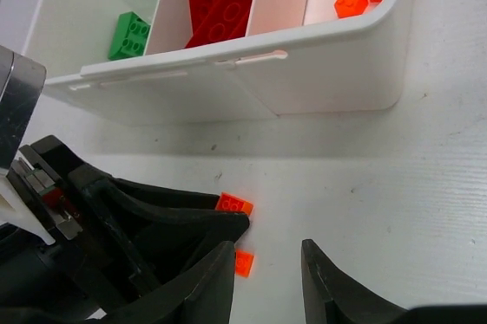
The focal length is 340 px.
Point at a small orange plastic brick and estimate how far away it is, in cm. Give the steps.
Pixel: (344, 6)
Opposite edges: (334, 5), (367, 5)
Apparent span = 367 - 334 = 33 px
True span ≈ 2.2 cm
Depth = focal length × true span / apparent span = 340 × 2.2 / 33 = 22.7 cm
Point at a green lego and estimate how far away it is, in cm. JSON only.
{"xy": [132, 29], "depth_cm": 31.1}
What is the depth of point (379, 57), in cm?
16.0
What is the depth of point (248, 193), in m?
0.254
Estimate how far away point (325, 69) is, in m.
0.174
